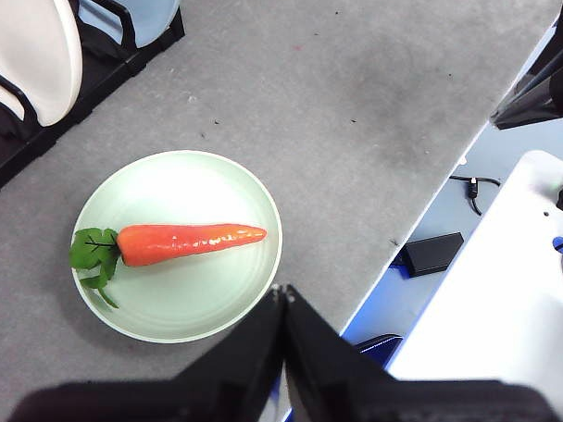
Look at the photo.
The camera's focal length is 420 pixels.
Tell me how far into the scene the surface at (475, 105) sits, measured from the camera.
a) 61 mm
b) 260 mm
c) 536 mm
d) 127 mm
c
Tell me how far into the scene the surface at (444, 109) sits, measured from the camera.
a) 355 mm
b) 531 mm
b
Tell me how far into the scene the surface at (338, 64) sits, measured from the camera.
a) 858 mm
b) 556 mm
b
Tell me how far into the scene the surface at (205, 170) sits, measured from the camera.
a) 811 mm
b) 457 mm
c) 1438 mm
b
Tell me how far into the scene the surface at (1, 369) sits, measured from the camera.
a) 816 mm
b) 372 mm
b
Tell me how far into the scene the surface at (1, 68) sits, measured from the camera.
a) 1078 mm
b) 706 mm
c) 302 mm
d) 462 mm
d
